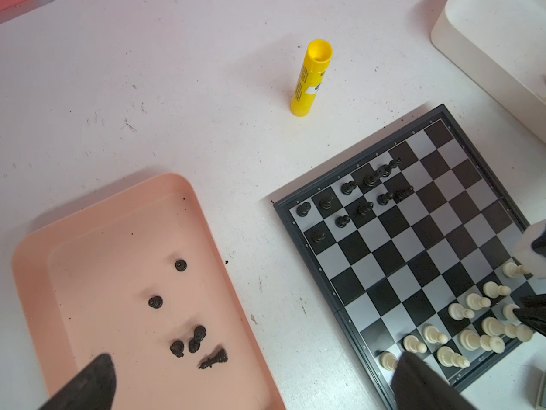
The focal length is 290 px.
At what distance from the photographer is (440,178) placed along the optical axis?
14.14 inches

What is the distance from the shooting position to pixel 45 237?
0.932ft

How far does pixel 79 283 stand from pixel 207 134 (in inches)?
8.37

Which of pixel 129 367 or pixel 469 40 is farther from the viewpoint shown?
pixel 469 40

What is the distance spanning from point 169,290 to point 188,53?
28.4 cm

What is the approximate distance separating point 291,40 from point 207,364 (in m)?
0.389

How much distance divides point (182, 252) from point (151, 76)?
0.217m

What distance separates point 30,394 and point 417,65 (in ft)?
1.913

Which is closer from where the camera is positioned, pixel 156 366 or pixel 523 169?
pixel 156 366

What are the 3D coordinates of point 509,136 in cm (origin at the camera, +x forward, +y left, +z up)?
(40.8, -30.8, 8.4)

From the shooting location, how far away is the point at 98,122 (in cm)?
34.7

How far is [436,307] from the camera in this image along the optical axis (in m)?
0.324

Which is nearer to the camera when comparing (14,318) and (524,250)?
(524,250)

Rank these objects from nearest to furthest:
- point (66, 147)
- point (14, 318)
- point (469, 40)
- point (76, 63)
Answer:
point (14, 318)
point (66, 147)
point (76, 63)
point (469, 40)

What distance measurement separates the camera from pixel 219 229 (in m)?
0.335

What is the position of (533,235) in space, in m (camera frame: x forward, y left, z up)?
(0.230, -0.191, -0.021)

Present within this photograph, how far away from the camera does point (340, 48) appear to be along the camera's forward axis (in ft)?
1.344

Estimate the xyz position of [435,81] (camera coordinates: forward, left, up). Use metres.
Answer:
(0.414, -0.218, 0.156)

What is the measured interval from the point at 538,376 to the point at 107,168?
534 mm

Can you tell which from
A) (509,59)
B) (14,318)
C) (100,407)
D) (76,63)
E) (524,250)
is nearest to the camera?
(100,407)

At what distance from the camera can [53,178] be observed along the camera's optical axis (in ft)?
1.068

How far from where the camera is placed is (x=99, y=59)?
1.200ft

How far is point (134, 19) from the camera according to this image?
0.385 metres
